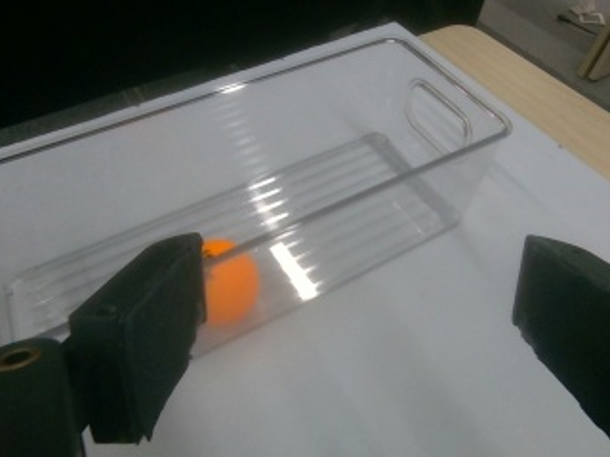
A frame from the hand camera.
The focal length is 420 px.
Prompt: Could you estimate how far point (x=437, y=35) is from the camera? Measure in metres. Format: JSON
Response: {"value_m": 0.415}

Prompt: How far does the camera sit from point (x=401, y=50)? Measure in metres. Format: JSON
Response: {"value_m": 0.240}

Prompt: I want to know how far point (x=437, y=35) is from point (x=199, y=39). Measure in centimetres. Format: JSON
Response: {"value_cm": 89.1}

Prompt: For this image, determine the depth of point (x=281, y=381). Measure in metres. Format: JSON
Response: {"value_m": 0.197}

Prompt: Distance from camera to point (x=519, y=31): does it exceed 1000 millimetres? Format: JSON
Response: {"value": true}

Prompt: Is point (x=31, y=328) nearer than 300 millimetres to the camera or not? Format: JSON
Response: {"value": true}

